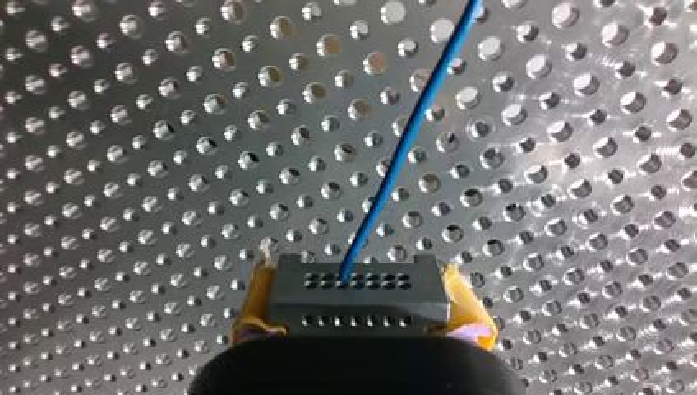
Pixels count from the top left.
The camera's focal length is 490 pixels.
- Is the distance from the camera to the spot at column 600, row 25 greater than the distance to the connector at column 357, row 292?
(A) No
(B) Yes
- B
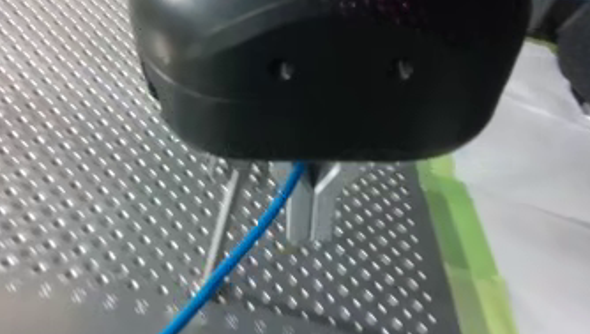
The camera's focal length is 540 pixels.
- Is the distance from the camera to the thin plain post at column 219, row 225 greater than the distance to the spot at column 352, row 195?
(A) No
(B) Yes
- A
